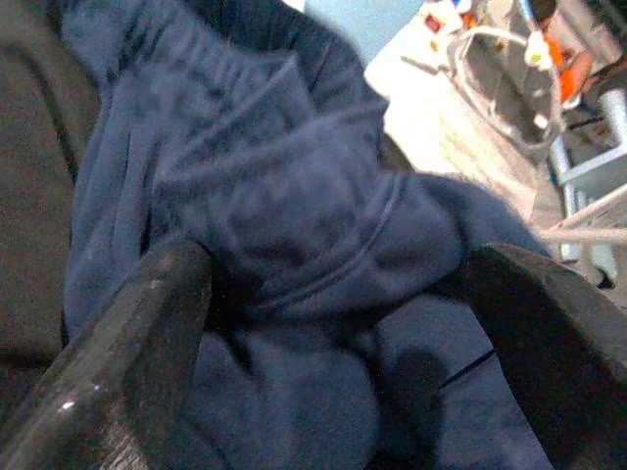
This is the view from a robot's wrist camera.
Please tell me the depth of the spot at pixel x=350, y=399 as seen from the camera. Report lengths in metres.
0.114 metres.
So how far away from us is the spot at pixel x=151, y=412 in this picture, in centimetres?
6.2 centimetres.
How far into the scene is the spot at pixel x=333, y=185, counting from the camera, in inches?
4.1 inches.
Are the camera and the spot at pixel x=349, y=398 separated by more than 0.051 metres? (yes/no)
Yes.
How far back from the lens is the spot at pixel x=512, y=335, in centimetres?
8.1 centimetres.
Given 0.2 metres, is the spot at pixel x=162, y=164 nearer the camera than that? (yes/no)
Yes.
